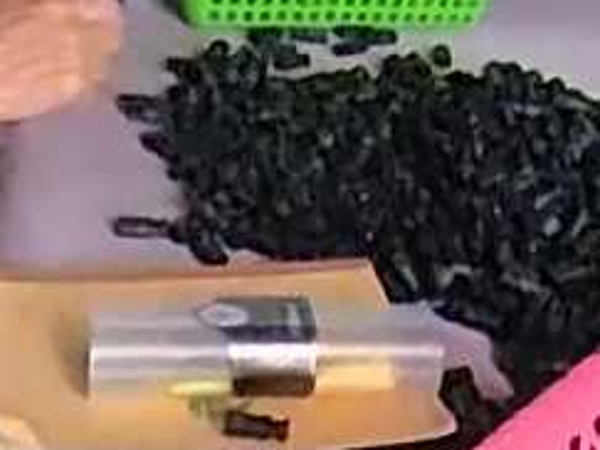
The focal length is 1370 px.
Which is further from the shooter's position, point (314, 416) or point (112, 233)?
point (112, 233)

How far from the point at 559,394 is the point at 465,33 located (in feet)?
2.086

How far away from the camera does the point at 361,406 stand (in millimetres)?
592

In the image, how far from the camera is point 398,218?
2.466 ft

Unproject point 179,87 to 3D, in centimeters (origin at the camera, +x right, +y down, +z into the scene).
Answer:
(-7.8, -8.9, 89.0)

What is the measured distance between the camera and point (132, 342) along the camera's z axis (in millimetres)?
584

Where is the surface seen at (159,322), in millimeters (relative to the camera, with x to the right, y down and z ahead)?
(-60, 42, 592)

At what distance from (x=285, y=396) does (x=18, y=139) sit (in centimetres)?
31.1

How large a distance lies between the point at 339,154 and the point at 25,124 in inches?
7.63

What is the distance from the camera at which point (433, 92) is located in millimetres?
881

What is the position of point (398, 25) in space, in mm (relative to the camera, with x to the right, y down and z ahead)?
(76, -153, 1057)

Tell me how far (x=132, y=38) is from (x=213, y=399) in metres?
0.411

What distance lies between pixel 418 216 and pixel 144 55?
0.913ft

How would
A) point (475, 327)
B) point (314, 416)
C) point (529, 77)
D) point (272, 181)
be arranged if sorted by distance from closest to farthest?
point (314, 416) → point (475, 327) → point (272, 181) → point (529, 77)

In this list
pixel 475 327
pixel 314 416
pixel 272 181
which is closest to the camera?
pixel 314 416

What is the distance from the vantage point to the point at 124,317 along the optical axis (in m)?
0.593

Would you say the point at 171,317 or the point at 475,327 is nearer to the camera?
the point at 171,317

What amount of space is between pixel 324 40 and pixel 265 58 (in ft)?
0.235

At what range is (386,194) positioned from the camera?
771 millimetres

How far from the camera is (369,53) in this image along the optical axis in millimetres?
1023

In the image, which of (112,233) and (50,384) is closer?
(50,384)

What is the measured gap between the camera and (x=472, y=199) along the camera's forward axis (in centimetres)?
74.6

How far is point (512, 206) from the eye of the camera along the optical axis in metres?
0.753
